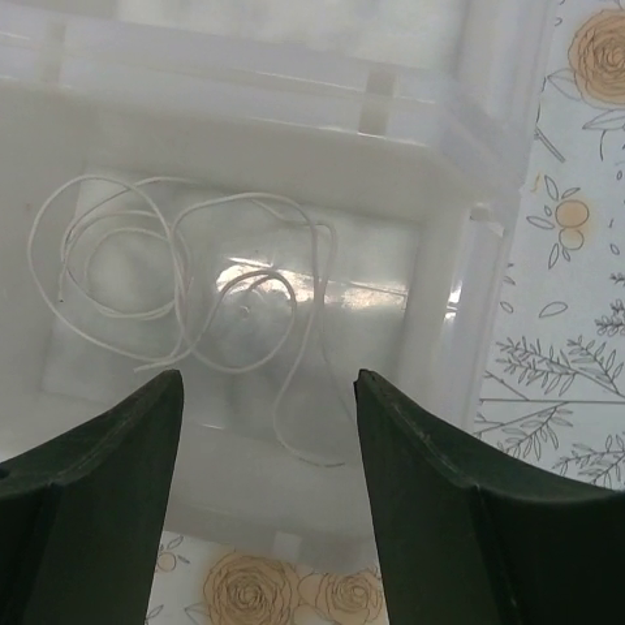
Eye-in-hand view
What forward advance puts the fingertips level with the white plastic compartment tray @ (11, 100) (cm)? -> 6.7 centimetres
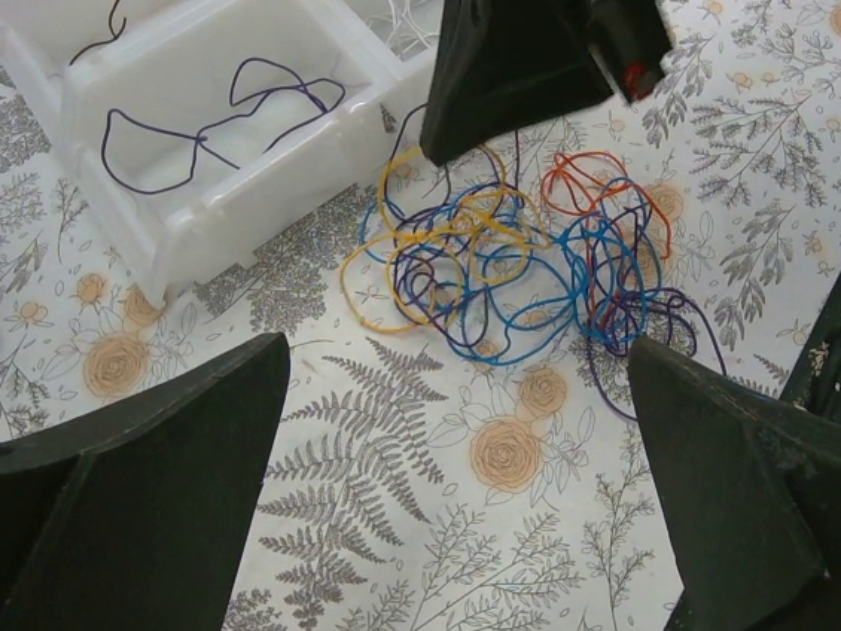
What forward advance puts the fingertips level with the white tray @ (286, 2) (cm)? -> 27.7 centimetres
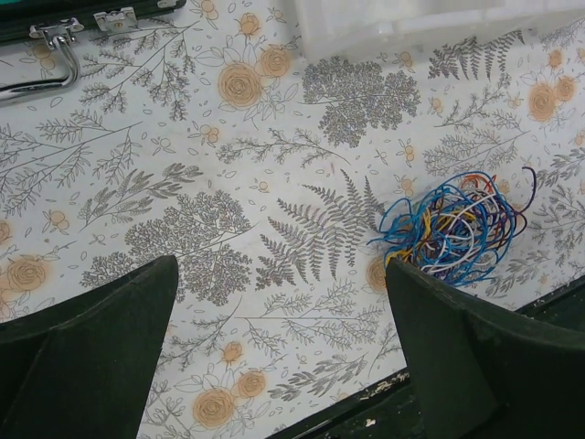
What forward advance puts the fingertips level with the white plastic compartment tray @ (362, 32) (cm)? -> 21.5 centimetres
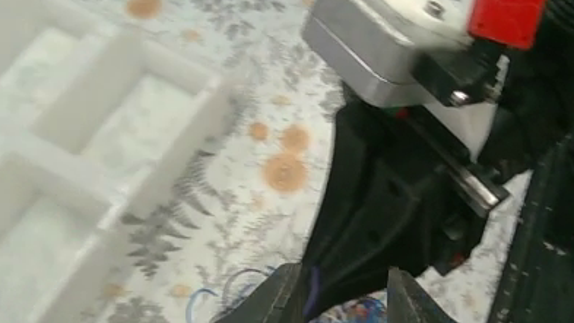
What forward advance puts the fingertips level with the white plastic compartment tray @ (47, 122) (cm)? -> 29.3 centimetres
